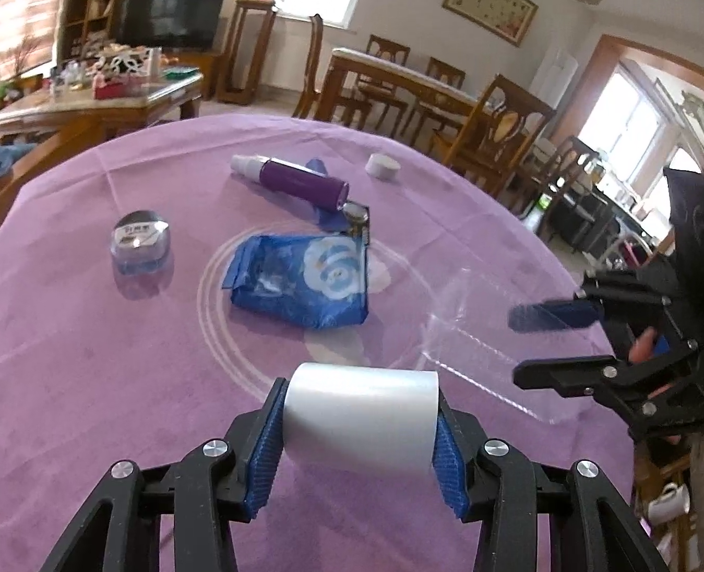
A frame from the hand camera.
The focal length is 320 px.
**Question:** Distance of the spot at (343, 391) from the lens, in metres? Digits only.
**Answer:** 0.100

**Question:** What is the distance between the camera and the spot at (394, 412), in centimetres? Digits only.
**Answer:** 9.4

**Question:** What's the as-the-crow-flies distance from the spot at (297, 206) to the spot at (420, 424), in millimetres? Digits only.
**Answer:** 198

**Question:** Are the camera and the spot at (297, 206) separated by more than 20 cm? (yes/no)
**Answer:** Yes

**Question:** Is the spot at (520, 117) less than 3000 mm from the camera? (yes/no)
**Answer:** Yes

